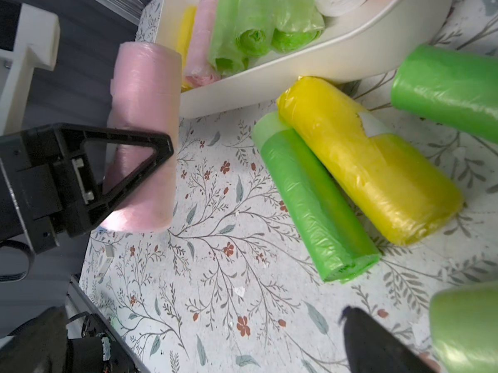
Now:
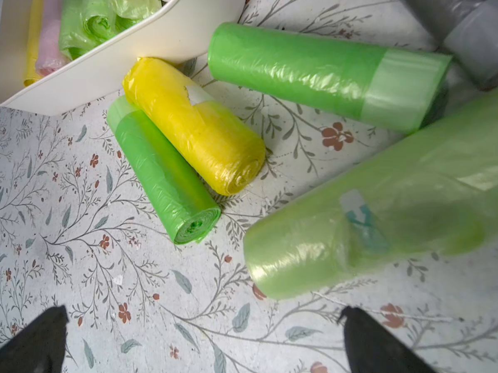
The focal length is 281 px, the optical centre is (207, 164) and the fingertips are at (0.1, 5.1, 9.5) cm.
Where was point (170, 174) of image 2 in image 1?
[325, 205]
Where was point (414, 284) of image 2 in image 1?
out of view
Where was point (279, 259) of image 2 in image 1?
out of view
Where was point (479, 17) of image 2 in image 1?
out of view
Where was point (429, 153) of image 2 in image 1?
out of view
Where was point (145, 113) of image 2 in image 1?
[299, 134]
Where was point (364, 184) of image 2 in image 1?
out of view
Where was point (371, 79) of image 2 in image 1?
out of view
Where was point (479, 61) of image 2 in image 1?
out of view
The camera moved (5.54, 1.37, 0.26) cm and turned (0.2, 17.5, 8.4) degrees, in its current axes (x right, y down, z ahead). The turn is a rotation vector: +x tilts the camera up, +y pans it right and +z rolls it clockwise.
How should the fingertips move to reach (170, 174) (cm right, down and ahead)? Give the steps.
In image 1: (325, 205)
Lens distortion: small
Without the rotation = (325, 205) rotated by (-0.2, -17.5, -8.4) degrees = (238, 192)
Shift in x = 238 - 170 = 68 px
Pixels from centre = 238 - 207 = 31 px
Depth = (focal length * move right - pixels from centre * move ahead) / shift = (281 * 5.54 - 31 * 0.26) / 68 = (1556.74 - 8.06) / 68 = 1548.68 / 68 = 22.8 cm
Right of the camera = (x - centre x) * depth / focal length = (170 - 207) * 22.8 / 281 = -3.0 cm
Down from the camera = (y - centre y) * depth / focal length = (174 - 164) * 22.8 / 281 = 0.8 cm
Offset = (right, down, depth) - fingertips = (-3.0, 0.8, 22.8) - (0.1, 5.1, 9.5) = (-3.1, -4.3, 13.3) cm
Would closing now pinch that exact spot? no
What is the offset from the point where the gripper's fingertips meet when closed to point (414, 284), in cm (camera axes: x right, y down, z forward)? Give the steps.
In image 1: out of view, so can't triangulate
Depth by eye ≈ 15.8 cm
Right of the camera ≈ 11.7 cm
Down from the camera ≈ 6.3 cm
Offset = (right, down, depth) - fingertips = (11.7, 6.3, 15.8) - (0.1, 5.1, 9.5) = (11.6, 1.2, 6.3) cm
Would closing now pinch that exact spot? no
